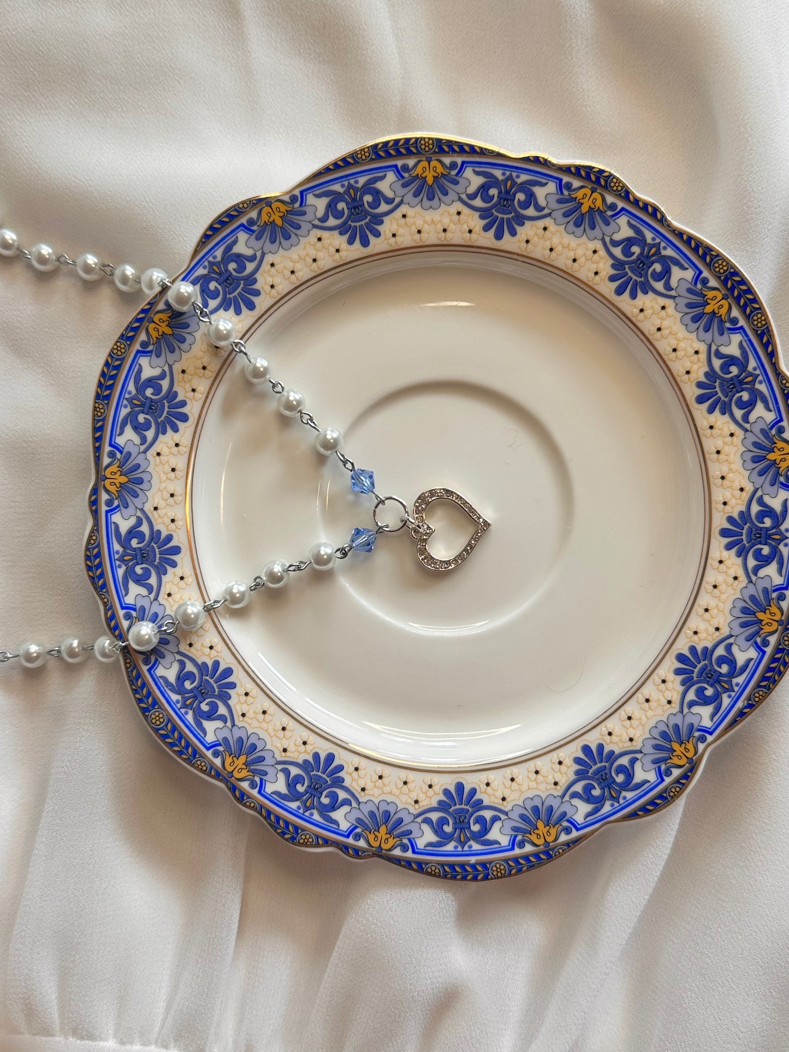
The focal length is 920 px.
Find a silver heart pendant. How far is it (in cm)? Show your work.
Location: (429, 530)
Edge pixels: (441, 487), (446, 569)
Size in the image = √((446 - 441)² + (569 - 487)²) = 82 px
Physical size ≈ 1.8 cm
Depth = focal length · physical size / size in the image = 920 · 1.8 / 82 = 20.2 cm
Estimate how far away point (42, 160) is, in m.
0.205
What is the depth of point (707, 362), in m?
0.188
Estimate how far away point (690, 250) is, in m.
0.184
